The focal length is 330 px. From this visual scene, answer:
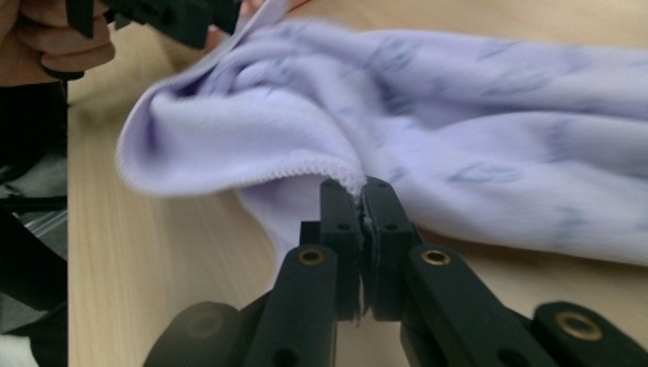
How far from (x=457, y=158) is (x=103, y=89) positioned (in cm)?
33.1

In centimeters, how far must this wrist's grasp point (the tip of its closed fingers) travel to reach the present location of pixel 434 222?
3.4

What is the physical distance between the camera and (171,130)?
0.474 ft

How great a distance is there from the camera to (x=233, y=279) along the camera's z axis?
16.2 centimetres

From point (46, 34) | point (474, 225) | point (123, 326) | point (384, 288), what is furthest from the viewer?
point (46, 34)

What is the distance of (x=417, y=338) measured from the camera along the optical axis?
6.9 centimetres

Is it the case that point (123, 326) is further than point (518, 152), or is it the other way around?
point (123, 326)

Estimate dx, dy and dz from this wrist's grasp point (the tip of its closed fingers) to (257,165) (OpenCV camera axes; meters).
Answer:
(-0.033, -0.013, 0.011)

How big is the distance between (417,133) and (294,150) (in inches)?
2.63

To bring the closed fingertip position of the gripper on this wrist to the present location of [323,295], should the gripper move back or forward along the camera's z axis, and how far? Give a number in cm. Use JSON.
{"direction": "back", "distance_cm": 5.5}

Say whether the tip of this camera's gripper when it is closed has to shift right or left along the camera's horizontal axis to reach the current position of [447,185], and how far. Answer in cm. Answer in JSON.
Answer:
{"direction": "right", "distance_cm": 3.5}

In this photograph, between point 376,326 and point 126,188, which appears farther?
point 126,188

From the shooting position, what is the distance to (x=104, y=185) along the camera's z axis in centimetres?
22.9

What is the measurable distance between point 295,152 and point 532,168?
82 millimetres

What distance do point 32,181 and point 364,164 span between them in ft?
6.04

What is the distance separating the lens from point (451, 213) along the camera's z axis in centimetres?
11.3

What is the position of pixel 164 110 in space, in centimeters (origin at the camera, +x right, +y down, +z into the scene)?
(-7.0, -3.2, 14.6)

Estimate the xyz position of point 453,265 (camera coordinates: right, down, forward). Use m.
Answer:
(0.026, 0.017, 0.067)

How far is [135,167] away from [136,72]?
224mm

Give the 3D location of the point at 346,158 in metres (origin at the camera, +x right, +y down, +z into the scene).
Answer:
(0.007, -0.008, 0.110)

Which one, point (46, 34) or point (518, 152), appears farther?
point (46, 34)

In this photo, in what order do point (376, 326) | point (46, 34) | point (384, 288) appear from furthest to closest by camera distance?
point (46, 34) → point (376, 326) → point (384, 288)

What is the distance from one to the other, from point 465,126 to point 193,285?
15.0 cm

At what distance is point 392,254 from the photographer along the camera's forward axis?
7.6cm

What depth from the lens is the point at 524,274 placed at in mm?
131

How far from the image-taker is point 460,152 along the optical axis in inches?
5.27

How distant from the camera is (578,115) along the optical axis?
0.12m
